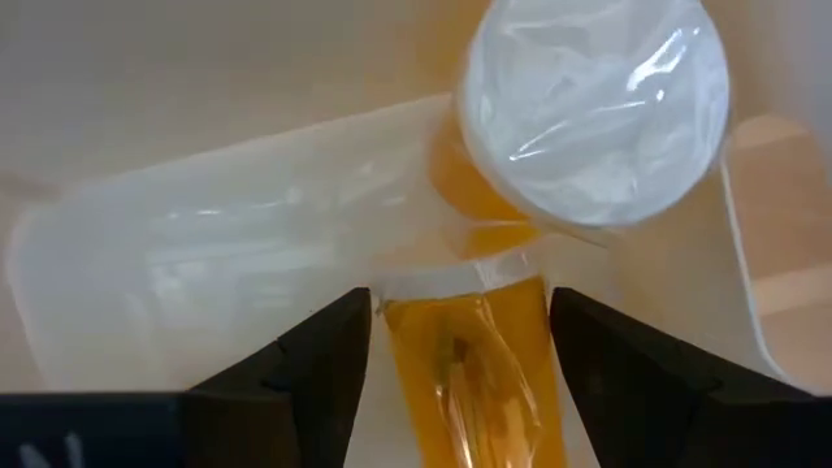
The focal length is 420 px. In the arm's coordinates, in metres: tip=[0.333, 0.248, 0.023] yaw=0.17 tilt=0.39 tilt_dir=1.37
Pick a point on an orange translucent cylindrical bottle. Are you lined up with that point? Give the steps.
Orange translucent cylindrical bottle: pixel (479, 358)
Spot straight below the gripper: (458, 311)
Offset right in the picture ~ 0.003 m
Offset up in the picture ~ -0.011 m
Picture right, in the arm's axes = (cos(yaw), sin(yaw)) = (cos(0.17), sin(0.17)) = (0.986, 0.169)
Picture up, in the arm's axes = (-sin(yaw), cos(yaw)) = (-0.169, 0.986)
Move = offset right * picture right + offset up * picture up = 0.003 * (0.986, 0.169) + (-0.011) * (-0.169, 0.986) = (0.005, -0.010) m
Target = tip + move = (0.333, 0.248) + (0.005, -0.010) = (0.338, 0.238) m
Distance to move = sqrt(0.005**2 + (-0.010)**2) = 0.011 m
Lined up (within 0.02 m)? 0.011 < 0.02, so yes
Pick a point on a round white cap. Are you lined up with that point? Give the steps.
Round white cap: pixel (594, 107)
Spot straight below the gripper: (458, 311)
Offset right in the picture ~ 0.017 m
Offset up in the picture ~ 0.043 m
Picture right, in the arm's axes = (cos(yaw), sin(yaw)) = (cos(0.17), sin(0.17)) = (0.986, 0.169)
Picture up, in the arm's axes = (-sin(yaw), cos(yaw)) = (-0.169, 0.986)
Move = offset right * picture right + offset up * picture up = 0.017 * (0.986, 0.169) + 0.043 * (-0.169, 0.986) = (0.009, 0.045) m
Target = tip + move = (0.333, 0.248) + (0.009, 0.045) = (0.342, 0.293) m
Distance to move = sqrt(0.009**2 + 0.045**2) = 0.046 m
Lined up (within 0.02 m)? 0.046 >= 0.02, so no
